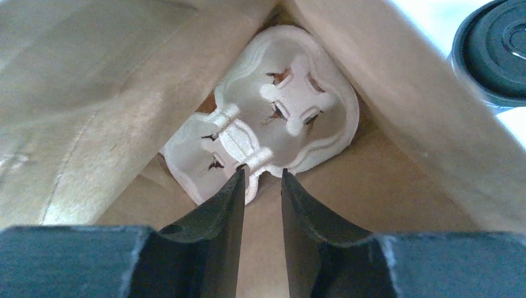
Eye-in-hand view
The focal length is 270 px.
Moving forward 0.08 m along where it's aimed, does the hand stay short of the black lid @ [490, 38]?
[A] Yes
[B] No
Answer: A
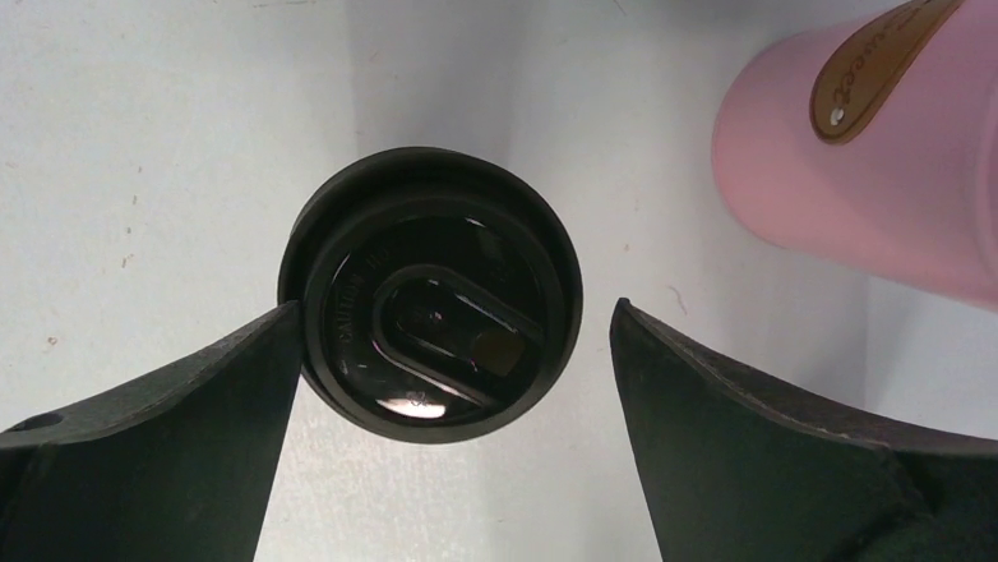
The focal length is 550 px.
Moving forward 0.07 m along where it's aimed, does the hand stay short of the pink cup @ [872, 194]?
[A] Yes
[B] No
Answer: B
